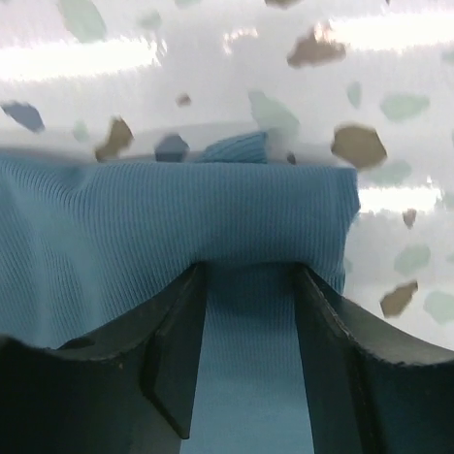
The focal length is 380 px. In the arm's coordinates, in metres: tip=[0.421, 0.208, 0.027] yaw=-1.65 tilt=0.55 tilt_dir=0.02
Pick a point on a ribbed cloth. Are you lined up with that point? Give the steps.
Ribbed cloth: pixel (48, 247)
Spot straight below the gripper: (249, 270)
Gap right in the picture ≈ -0.084 m
Gap up in the picture ≈ 0.006 m
Picture right, in the arm's axes = (cos(yaw), sin(yaw)) = (cos(-1.65), sin(-1.65)) = (-0.079, -0.997)
Picture up, in the arm's axes = (-sin(yaw), cos(yaw)) = (0.997, -0.079)
Move = gap right * picture right + gap up * picture up = -0.084 * (-0.079, -0.997) + 0.006 * (0.997, -0.079) = (0.013, 0.083) m
New position = tip + move = (0.421, 0.208) + (0.013, 0.083) = (0.434, 0.291) m
Length of the move = sqrt(0.013^2 + 0.083^2) = 0.084 m
Lined up (within 0.02 m)? 0.084 >= 0.02, so no
